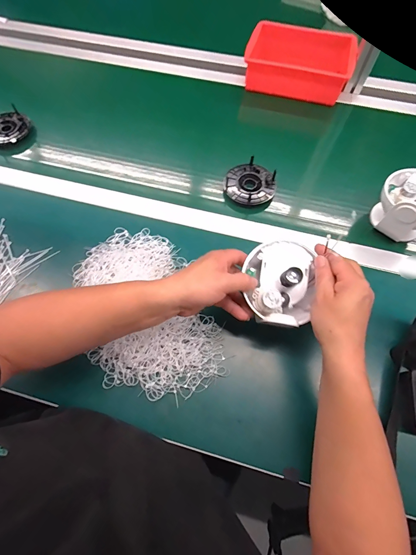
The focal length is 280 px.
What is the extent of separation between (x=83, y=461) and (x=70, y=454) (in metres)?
0.014

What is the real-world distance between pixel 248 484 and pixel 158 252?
0.465 metres

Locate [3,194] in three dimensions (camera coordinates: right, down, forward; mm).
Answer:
(-408, -165, 562)

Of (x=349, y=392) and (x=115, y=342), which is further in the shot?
(x=115, y=342)

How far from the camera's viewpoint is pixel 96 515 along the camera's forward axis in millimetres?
219

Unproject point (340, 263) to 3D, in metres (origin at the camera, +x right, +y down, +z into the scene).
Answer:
(0.164, -0.017, 0.350)

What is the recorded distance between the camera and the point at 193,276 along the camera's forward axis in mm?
344

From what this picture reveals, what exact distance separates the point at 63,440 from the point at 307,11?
1.394 meters

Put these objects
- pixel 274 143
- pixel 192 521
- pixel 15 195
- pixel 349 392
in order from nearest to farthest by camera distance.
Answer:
pixel 192 521
pixel 349 392
pixel 15 195
pixel 274 143

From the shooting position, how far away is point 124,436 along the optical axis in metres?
0.344

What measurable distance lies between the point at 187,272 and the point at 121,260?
174mm

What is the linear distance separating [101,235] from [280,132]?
70.2 centimetres

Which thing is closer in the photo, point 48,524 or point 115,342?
point 48,524

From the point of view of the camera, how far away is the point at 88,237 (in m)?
0.515

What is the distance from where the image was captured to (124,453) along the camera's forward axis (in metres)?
0.311

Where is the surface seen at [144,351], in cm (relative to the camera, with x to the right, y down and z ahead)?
(-9.3, 11.0, 41.7)

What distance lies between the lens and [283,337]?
471 millimetres

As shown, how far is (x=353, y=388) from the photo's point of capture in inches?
11.44

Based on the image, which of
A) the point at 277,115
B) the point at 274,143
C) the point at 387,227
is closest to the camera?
the point at 387,227

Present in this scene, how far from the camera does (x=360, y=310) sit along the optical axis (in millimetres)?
316

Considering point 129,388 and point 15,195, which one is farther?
point 15,195

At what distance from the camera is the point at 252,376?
42.2 centimetres

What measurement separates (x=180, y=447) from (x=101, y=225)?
391mm
